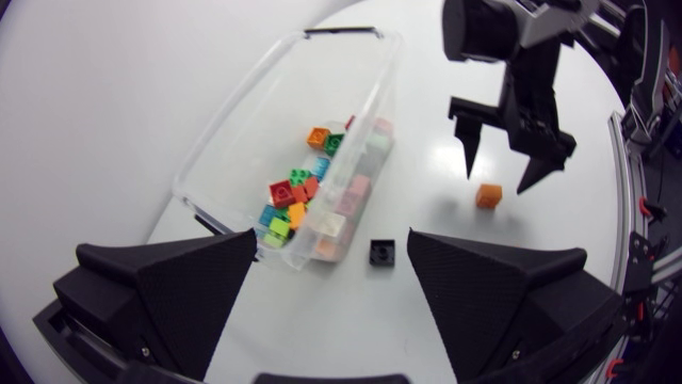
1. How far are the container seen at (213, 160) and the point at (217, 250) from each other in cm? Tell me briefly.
Close to 22.7 cm.
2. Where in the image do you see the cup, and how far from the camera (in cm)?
I don't see the cup anywhere in the frame.
